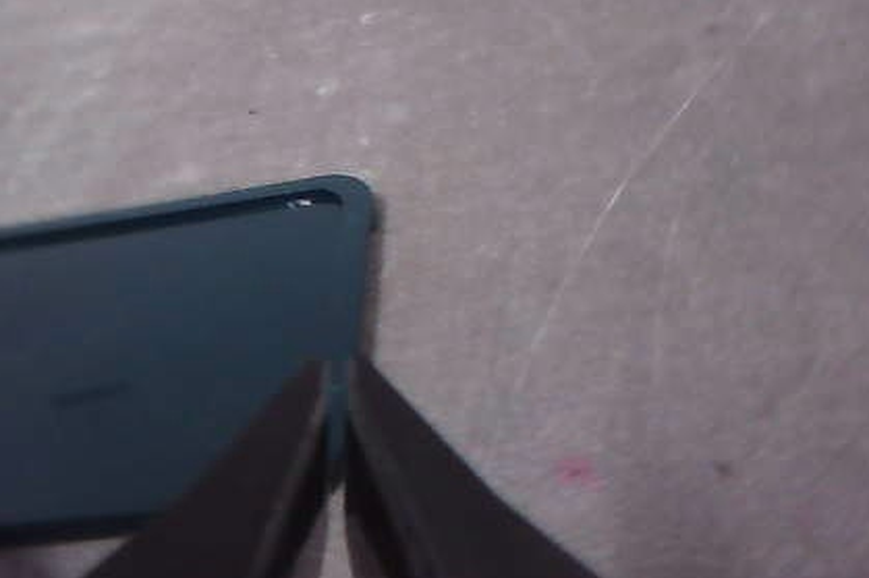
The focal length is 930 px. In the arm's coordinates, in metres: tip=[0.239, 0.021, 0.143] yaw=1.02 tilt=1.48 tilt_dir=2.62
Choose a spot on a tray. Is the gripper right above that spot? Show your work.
Tray: at (90, 359)
Where the gripper would land: below the picture
Offset right in the picture ≈ -0.125 m
Offset up in the picture ≈ 0.175 m
Picture right, in the arm's axes = (cos(yaw), sin(yaw)) = (cos(1.02), sin(1.02)) = (0.523, 0.852)
Picture up, in the arm's axes = (-sin(yaw), cos(yaw)) = (-0.852, 0.523)
Move = offset right · picture right + offset up · picture up = -0.125 · (0.523, 0.852) + 0.175 · (-0.852, 0.523) = (-0.214, -0.015) m
Goal = tip + move = (0.239, 0.021) + (-0.214, -0.015) = (0.025, 0.006) m
Length of the move = √((-0.214)² + (-0.015)²) = 0.215 m
Lined up (within 0.02 m)? 0.215 ≥ 0.02, so no
